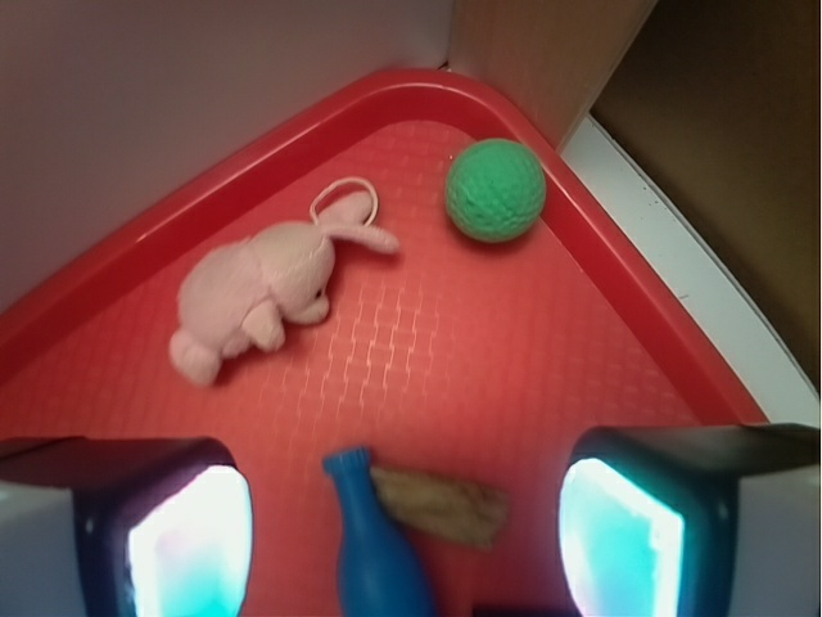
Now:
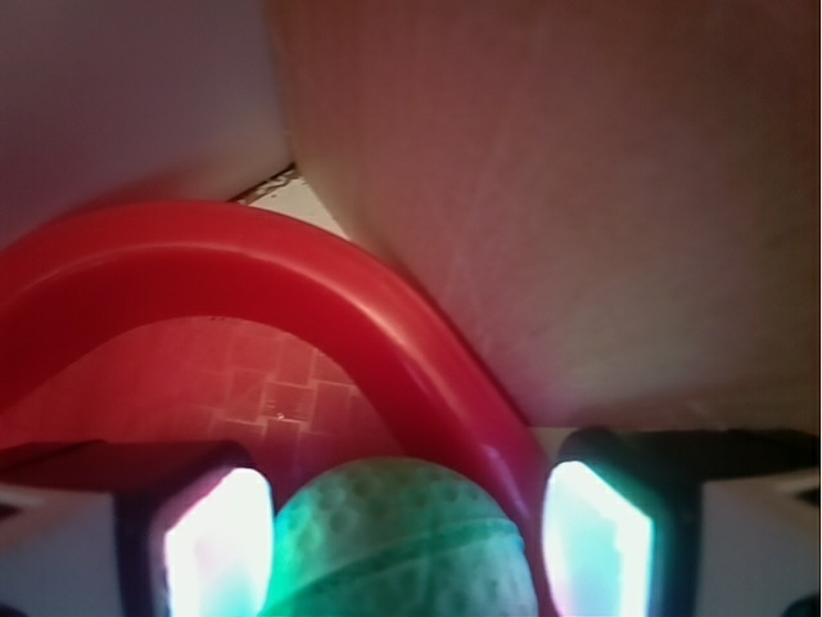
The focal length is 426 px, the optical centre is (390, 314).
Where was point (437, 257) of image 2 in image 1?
[517, 79]
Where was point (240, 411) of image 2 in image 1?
[434, 157]
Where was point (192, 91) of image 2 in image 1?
[422, 25]
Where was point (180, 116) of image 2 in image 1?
[416, 35]
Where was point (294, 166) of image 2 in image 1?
[447, 63]
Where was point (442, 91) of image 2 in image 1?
[520, 18]
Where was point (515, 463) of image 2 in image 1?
[548, 159]
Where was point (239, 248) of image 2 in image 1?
[439, 86]
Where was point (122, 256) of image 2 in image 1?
[394, 89]
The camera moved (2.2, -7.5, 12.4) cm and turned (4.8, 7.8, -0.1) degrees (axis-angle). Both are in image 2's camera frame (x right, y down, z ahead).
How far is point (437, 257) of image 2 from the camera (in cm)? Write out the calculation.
Match in image 1: (517, 79)
Lens distortion: small
Without the rotation = (517, 79) rotated by (-4.8, -7.8, 0.1) degrees = (453, 130)
Parallax in y = 130 - 257 = -127 px
Pixels from centre = 130 - 314 = -184 px
Depth = (focal length * move down - pixels from centre * move ahead) / parallax = (426 * (-7.5) - (-184) * 12.4) / (-127) = (-3195 - (-2281.6)) / (-127) = -913.4 / (-127) = 7.2 cm
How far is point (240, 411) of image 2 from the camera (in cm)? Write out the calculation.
Match in image 1: (434, 157)
Lens distortion: small
Without the rotation = (434, 157) rotated by (-4.8, -7.8, 0.1) degrees = (376, 197)
Parallax in y = 197 - 411 = -214 px
Pixels from centre = 197 - 314 = -117 px
Depth = (focal length * move down - pixels from centre * move ahead) / parallax = (426 * (-7.5) - (-117) * 12.4) / (-214) = (-3195 - (-1450.8)) / (-214) = -1744.2 / (-214) = 8.2 cm
